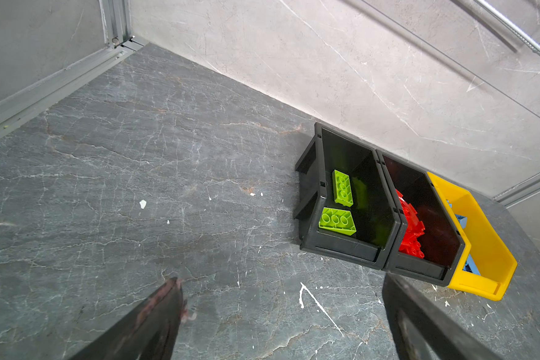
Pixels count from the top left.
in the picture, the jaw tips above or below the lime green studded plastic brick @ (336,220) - below
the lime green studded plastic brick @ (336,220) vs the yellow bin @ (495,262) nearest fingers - the lime green studded plastic brick
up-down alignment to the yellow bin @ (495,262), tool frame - 194 mm down
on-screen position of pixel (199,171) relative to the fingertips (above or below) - above
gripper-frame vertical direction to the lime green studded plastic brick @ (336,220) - down
